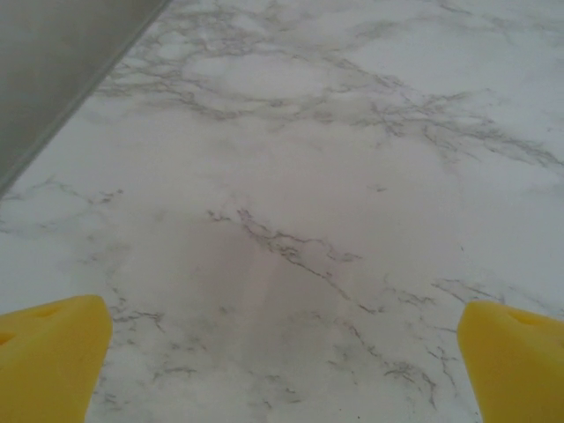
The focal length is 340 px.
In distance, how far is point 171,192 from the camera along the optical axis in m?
0.229

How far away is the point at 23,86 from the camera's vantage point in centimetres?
27.7

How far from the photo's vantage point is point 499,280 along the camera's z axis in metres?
0.189

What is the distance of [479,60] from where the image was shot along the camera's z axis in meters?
0.282

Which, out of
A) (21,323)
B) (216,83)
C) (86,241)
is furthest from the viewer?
(216,83)

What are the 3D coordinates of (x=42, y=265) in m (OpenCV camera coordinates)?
(-0.144, 0.033, 0.206)

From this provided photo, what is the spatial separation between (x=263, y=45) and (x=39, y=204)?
219 millimetres

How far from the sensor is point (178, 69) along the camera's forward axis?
29.3cm

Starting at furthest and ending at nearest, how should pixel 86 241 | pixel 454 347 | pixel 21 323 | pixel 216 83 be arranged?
pixel 216 83
pixel 86 241
pixel 454 347
pixel 21 323

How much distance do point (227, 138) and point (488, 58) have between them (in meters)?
0.226

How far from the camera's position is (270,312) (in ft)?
0.610

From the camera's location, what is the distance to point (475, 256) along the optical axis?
19.6 centimetres

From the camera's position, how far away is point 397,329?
17.9 centimetres

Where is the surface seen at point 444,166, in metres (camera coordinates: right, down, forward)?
(0.110, -0.029, 0.229)

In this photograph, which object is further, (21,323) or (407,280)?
(407,280)

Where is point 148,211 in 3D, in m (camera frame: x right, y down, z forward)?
(-0.085, 0.001, 0.222)

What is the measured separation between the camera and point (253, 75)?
0.935 feet

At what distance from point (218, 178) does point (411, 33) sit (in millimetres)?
221

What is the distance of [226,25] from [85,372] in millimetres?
320

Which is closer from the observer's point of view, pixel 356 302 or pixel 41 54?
pixel 356 302

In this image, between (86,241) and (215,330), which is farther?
(86,241)

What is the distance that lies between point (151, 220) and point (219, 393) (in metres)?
0.111

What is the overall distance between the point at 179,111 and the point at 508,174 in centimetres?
23.9
